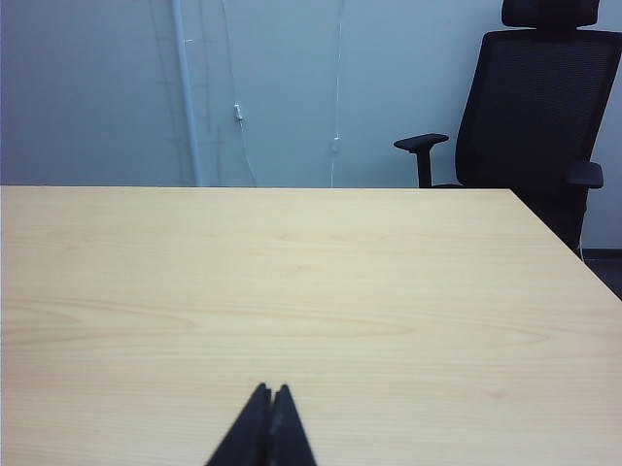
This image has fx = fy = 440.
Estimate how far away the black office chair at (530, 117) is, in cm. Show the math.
Physical size: about 45.4 cm
Edges: (466, 109), (598, 127)
Size in the image = sqrt((598 - 466)^2 + (127 - 109)^2) = 133 px
Distance = focal length * physical size / size in the image = 440 * 45.4 / 133 = 150.2 cm
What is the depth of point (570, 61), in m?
1.462
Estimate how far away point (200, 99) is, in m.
1.930
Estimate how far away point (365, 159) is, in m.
1.995
